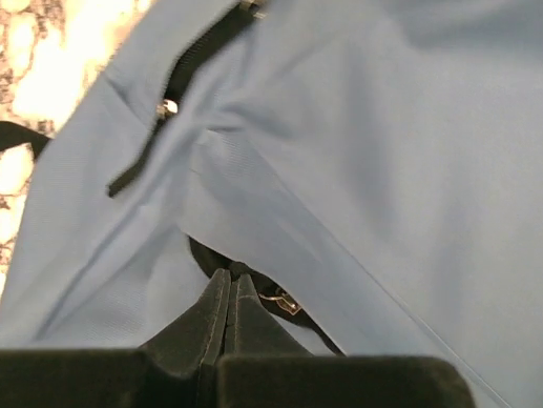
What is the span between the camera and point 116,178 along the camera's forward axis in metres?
0.22

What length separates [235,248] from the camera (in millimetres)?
220

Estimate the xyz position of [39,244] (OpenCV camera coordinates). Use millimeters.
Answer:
(-136, 24, 232)

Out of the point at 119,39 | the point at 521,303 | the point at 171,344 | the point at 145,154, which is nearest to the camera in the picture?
the point at 171,344

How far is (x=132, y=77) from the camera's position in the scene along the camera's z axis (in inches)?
8.82

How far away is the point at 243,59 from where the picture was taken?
216 millimetres

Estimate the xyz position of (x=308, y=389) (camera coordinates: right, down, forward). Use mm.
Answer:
(3, 15, 32)

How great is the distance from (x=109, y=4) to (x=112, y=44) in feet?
0.08

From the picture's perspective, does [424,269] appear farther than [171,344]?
Yes

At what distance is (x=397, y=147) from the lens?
19.9 cm

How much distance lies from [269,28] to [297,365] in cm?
20.6

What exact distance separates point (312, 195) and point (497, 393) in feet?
0.44

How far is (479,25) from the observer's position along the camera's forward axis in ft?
0.64

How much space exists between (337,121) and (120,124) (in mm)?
117

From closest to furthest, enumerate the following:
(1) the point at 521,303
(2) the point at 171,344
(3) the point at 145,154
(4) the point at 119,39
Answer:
(2) the point at 171,344, (1) the point at 521,303, (3) the point at 145,154, (4) the point at 119,39

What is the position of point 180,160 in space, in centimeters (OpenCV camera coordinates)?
(-5.0, -2.4, 22.4)

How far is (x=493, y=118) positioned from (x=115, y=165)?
19.2cm

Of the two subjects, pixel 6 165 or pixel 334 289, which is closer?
pixel 334 289

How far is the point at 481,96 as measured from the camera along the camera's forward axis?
0.20m

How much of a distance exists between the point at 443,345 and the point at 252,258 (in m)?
0.10

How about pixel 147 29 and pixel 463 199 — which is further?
pixel 147 29

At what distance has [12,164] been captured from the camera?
292 millimetres

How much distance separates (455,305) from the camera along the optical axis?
198 millimetres
